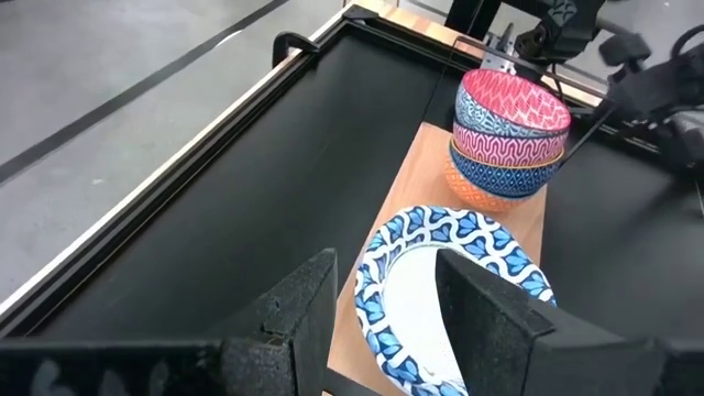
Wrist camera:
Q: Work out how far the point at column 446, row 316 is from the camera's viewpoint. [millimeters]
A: 96 millimeters
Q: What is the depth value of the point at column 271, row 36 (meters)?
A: 2.145 meters
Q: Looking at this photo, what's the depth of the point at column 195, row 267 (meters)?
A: 0.384 meters
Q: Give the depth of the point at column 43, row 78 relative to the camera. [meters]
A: 1.611 meters
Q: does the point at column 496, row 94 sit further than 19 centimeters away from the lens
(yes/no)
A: Yes
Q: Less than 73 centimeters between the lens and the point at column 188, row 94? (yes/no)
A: No
